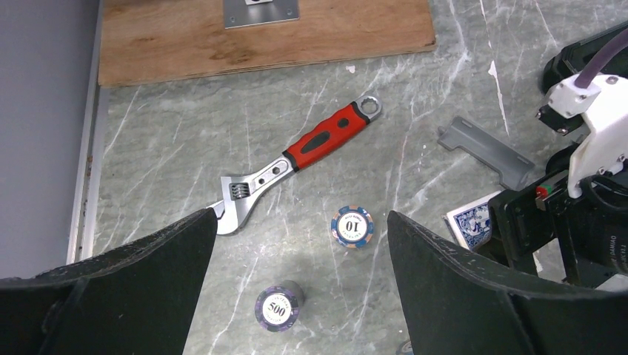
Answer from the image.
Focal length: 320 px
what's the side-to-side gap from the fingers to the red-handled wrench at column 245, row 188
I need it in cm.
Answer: 7.4 cm left
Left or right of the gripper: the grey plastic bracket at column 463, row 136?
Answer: Right
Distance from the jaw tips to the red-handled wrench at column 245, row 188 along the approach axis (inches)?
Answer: Approx. 5.8 in
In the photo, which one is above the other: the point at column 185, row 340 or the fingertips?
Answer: The fingertips
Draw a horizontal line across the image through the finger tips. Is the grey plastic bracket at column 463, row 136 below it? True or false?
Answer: False
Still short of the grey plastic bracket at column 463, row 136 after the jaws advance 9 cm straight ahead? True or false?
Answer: True
